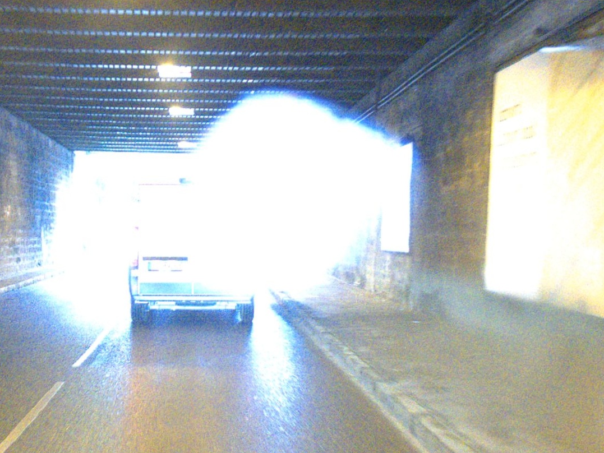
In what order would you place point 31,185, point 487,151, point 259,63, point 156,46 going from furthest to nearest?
point 31,185, point 259,63, point 156,46, point 487,151

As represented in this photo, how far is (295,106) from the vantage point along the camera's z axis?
24.0 meters

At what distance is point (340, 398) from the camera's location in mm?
8116

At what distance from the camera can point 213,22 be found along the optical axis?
14.9 meters

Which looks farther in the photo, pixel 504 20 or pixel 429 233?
pixel 429 233

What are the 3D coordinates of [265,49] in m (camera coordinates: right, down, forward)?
(-0.66, -3.05, 16.36)

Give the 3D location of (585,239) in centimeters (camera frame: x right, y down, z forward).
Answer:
(262, 11, 864)

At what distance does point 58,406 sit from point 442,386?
326 cm

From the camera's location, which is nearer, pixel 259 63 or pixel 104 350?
pixel 104 350

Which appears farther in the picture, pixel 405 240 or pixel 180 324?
pixel 405 240

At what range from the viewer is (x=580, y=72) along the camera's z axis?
885cm

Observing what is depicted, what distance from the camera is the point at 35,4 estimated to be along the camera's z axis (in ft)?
42.6

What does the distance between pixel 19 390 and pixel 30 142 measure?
62.6 feet

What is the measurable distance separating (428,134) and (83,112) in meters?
12.9

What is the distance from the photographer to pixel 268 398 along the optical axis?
809 centimetres

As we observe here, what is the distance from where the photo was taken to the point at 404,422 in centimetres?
718

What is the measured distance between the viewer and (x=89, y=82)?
67.2 feet

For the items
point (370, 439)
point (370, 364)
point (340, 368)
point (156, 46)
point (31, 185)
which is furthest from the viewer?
point (31, 185)

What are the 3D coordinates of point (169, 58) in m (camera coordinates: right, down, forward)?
(-2.62, -3.16, 17.72)

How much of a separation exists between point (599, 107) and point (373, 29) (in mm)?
7168

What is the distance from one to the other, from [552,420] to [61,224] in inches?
1062

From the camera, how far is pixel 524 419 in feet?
21.7

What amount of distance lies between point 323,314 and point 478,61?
4321 millimetres
